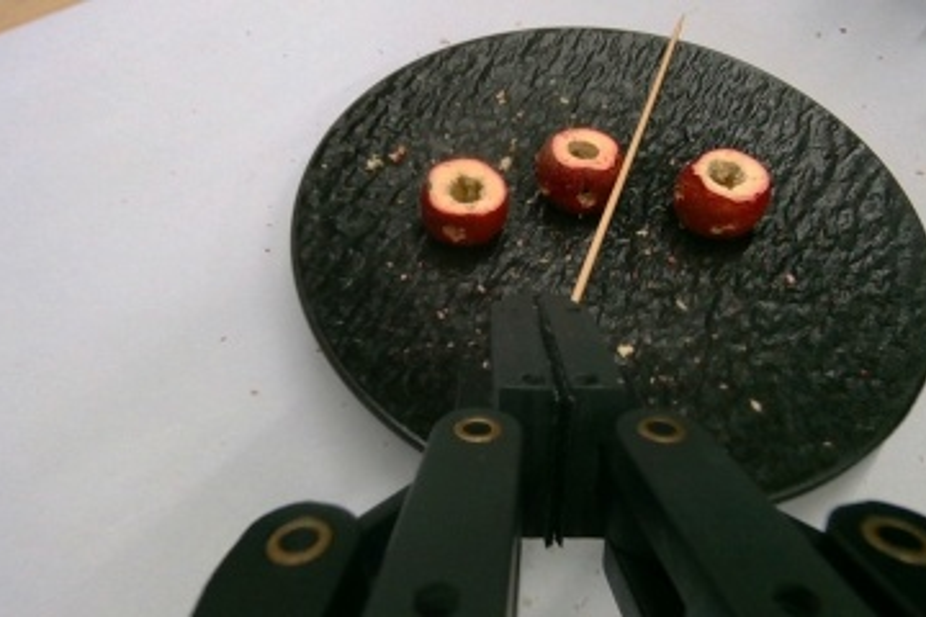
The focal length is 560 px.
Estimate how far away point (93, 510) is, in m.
0.153
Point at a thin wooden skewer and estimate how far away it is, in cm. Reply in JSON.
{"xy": [664, 60], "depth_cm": 23.7}
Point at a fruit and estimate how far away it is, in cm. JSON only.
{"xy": [721, 183], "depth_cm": 19.6}
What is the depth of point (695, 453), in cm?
6.7
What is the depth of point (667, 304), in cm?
18.2
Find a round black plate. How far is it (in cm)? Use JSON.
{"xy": [772, 330], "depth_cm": 17.3}
